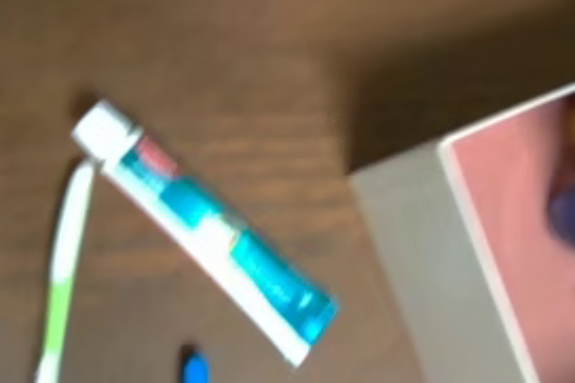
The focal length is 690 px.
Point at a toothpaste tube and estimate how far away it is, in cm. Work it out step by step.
Location: (286, 305)
Opposite edges: (90, 110), (318, 337)
Size in the image = sqrt((318 - 90)^2 + (337 - 110)^2) = 322 px
Real size: about 14.4 cm
Distance = focal length * real size / size in the image = 690 * 14.4 / 322 = 30.9 cm
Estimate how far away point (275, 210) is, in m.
0.329
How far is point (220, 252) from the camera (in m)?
0.300
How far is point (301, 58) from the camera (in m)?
0.348
